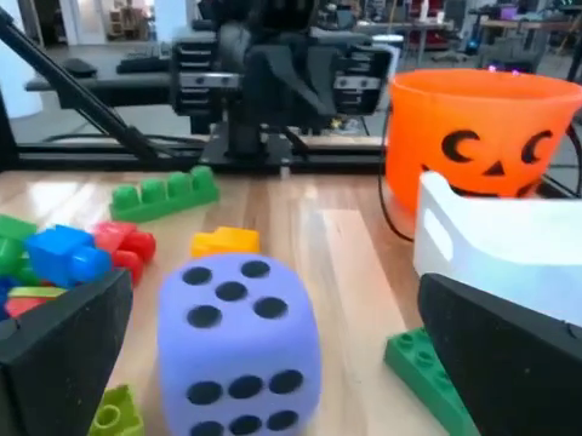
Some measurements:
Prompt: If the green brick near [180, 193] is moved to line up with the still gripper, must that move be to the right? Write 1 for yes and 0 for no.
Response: 1

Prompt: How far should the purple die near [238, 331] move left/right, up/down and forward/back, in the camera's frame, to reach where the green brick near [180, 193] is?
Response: left 6.8 centimetres, up 8.0 centimetres, forward 27.5 centimetres

